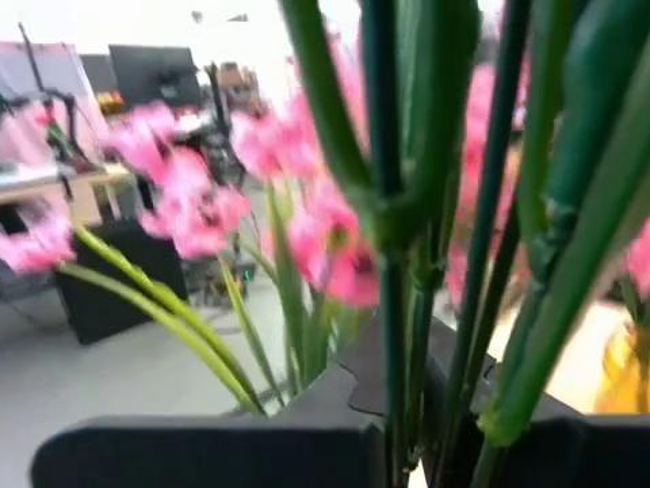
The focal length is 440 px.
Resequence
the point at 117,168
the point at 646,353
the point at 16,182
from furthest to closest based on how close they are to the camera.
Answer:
1. the point at 117,168
2. the point at 16,182
3. the point at 646,353

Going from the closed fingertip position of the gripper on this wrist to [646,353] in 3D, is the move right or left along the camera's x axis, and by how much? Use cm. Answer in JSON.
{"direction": "right", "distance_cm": 28.4}

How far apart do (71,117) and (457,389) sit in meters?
3.098

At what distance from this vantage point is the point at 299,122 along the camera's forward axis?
0.172 meters

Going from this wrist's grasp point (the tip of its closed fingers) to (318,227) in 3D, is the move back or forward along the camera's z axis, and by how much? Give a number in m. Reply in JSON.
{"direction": "forward", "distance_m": 0.040}

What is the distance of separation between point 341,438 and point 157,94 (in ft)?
10.621

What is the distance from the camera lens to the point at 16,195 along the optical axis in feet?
7.338

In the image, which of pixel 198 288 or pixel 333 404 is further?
pixel 198 288

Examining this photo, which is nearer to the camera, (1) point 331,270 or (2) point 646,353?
(1) point 331,270

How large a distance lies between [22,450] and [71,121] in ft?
5.892

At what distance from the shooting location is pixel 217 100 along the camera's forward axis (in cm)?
310.9

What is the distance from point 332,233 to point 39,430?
7.049ft

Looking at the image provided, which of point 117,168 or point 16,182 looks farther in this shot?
point 117,168

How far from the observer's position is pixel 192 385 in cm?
197.6

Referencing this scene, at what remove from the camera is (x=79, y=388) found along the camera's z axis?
2.049 meters

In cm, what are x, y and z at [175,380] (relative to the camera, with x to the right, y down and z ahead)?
(-66.7, 61.3, 202.4)

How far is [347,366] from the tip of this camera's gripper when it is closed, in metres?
0.039

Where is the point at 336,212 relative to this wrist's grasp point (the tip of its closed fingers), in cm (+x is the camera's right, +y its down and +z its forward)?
(-1.5, -3.0, 3.6)

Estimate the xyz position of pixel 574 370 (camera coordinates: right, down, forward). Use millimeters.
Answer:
(314, 159, 520)

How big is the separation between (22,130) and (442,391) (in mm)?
3276

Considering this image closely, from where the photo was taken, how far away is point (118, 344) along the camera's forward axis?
236.6 cm

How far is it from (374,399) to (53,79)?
3.854 metres

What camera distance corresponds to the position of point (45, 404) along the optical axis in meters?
1.973

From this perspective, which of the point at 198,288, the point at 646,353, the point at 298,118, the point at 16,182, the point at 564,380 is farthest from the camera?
the point at 198,288

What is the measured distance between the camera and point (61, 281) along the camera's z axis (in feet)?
7.338

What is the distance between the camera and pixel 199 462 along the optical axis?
0.036 m

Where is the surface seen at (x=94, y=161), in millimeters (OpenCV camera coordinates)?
(-1359, -485, 2713)
